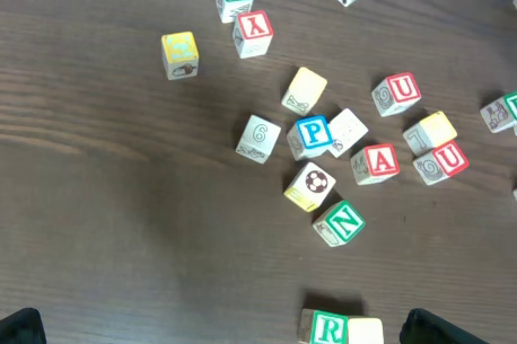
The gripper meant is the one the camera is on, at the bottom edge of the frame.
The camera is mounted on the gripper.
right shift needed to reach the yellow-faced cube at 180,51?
no
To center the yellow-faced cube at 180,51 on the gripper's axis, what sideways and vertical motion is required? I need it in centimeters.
You'd move 3.7cm left and 4.9cm up.
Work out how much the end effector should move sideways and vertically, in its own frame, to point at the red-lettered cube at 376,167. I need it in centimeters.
It's 14.5cm right and 4.8cm down in the gripper's frame.
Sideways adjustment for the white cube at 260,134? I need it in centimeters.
Close to 3.7cm right.
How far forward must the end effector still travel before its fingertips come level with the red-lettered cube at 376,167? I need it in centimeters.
I'd say 24.8cm.
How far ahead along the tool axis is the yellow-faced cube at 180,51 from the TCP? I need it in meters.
About 0.297m, forward only.
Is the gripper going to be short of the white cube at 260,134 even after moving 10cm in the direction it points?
yes
